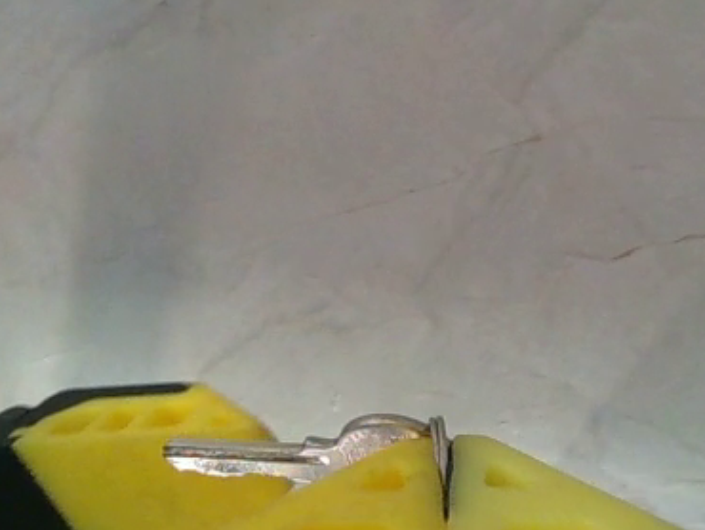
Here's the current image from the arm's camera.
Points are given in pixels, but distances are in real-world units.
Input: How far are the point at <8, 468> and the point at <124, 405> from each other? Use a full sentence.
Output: The straight-line distance between the point at <8, 468> and the point at <124, 405> is 2.7 cm.
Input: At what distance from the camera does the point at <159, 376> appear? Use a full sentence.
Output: The point at <159, 376> sits 44.1 cm from the camera.
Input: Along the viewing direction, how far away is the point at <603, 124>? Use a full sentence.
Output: The point at <603, 124> is at a depth of 25.8 cm.
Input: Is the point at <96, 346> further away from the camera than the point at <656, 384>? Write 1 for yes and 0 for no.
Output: 1
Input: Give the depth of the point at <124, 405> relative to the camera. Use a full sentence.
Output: Along the camera's viewing axis, the point at <124, 405> is 18.7 cm out.
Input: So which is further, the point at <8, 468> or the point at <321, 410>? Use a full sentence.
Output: Between the point at <8, 468> and the point at <321, 410>, the one lying at greater depth is the point at <321, 410>.
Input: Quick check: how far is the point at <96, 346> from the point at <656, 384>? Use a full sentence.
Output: The vector from the point at <96, 346> to the point at <656, 384> has a length of 34.0 cm.
